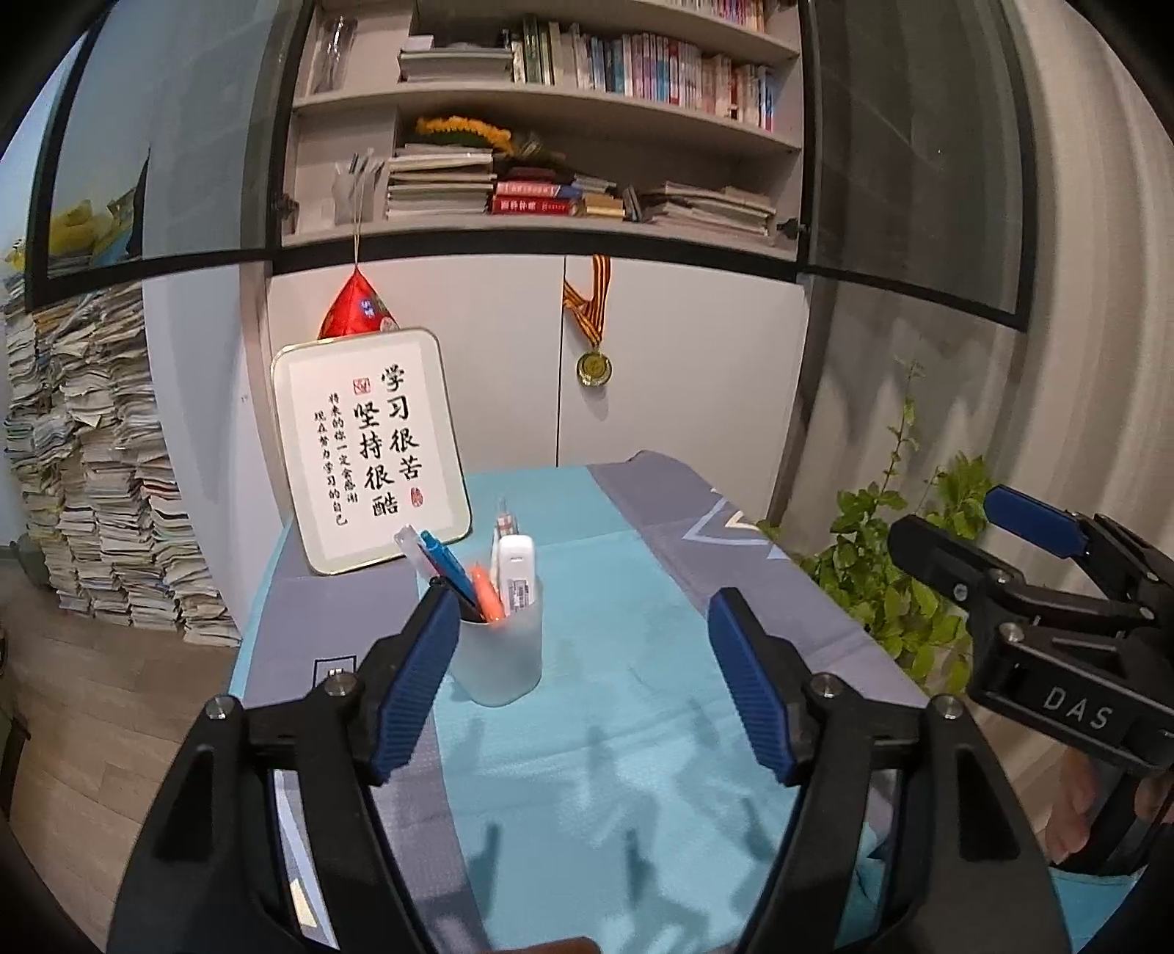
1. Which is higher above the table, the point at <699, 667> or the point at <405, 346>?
the point at <405, 346>
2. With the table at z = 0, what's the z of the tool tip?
202 mm
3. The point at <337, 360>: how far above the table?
201 mm
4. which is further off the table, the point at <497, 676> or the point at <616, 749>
the point at <497, 676>
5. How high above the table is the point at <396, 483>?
72 mm
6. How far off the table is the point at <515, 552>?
122 mm
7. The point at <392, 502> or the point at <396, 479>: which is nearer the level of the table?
the point at <392, 502>
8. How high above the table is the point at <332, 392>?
171 mm
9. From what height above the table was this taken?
293 mm
